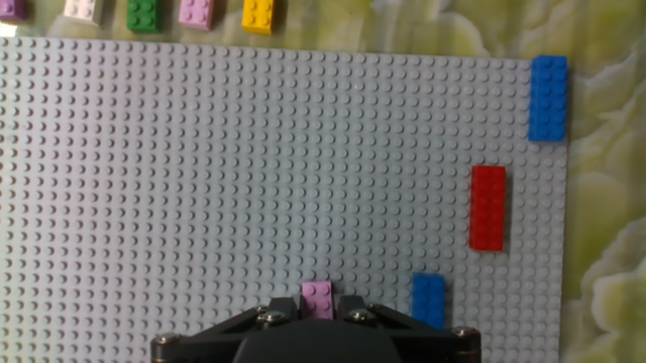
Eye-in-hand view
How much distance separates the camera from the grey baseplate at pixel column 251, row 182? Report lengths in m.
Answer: 0.262
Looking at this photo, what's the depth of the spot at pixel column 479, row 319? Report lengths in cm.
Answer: 26.1
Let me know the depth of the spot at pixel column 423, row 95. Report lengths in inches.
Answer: 10.4
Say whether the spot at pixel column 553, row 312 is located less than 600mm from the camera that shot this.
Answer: yes
